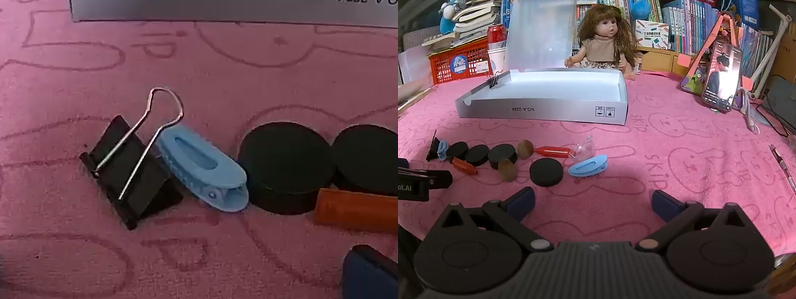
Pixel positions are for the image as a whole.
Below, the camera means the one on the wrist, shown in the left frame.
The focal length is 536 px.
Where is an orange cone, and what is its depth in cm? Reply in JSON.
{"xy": [379, 210], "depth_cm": 16.0}
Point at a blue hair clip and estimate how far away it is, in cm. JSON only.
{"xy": [203, 167], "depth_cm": 17.2}
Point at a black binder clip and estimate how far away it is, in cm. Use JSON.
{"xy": [136, 176], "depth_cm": 17.2}
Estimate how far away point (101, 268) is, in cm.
15.6
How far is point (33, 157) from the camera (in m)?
0.188
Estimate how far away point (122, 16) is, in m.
0.254
